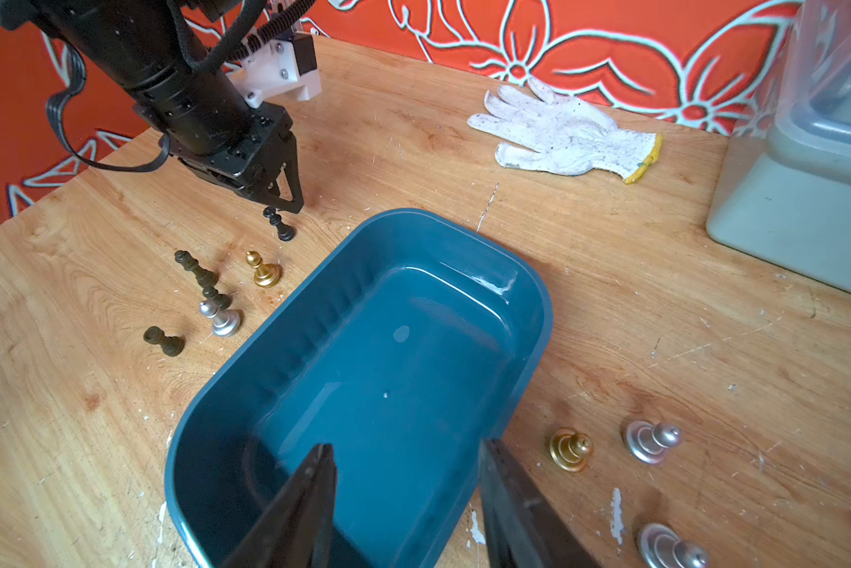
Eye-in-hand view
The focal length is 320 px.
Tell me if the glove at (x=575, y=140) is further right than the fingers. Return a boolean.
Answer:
true
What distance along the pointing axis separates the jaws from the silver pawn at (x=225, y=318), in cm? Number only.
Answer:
19
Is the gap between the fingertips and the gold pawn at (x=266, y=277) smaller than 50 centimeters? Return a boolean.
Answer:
true
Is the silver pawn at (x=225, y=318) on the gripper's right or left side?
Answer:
left
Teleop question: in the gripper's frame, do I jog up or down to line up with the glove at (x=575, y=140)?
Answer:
up
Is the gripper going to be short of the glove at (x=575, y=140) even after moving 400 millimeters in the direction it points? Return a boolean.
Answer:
false
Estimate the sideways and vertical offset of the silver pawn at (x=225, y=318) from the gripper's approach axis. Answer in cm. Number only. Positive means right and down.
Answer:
[-17, 8]
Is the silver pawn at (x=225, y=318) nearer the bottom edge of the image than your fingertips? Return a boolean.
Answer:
false
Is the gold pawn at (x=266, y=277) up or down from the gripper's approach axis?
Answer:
down
